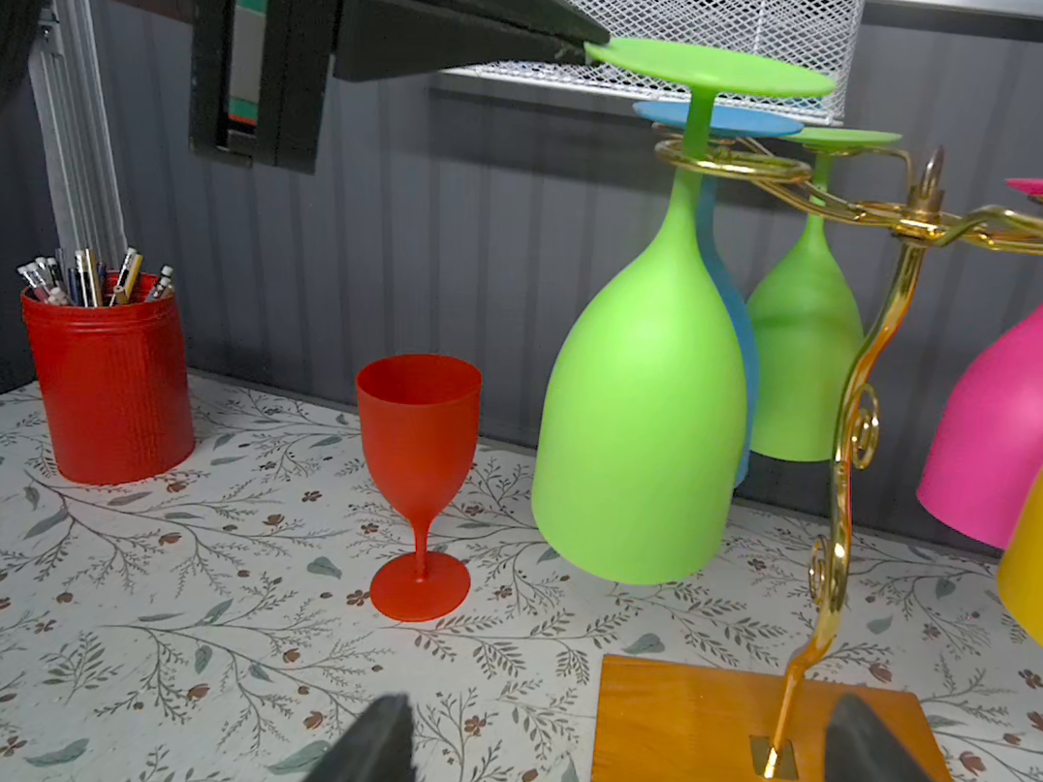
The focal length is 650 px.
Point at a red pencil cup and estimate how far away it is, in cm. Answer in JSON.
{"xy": [108, 354], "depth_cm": 54.0}
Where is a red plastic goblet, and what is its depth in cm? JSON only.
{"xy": [412, 426], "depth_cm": 41.5}
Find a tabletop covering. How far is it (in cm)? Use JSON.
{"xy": [44, 676], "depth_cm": 40.2}
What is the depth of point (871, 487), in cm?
66.8
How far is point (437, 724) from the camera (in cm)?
40.5
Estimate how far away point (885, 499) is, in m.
0.667
